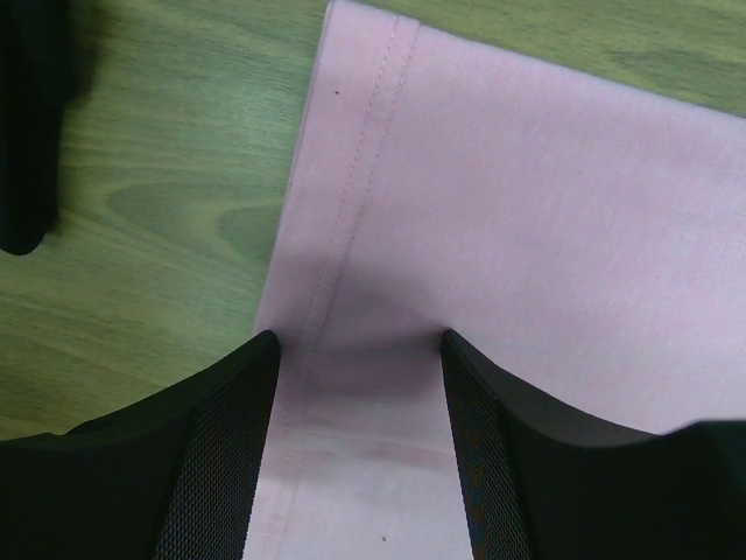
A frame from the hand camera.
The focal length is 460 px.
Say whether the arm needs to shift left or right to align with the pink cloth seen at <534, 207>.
The pink cloth seen at <534, 207>? right.
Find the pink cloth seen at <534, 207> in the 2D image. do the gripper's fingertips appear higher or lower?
In the 2D image, the gripper's fingertips appear lower than the pink cloth seen at <534, 207>.
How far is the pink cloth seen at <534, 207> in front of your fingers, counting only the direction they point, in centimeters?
2.6 centimeters.
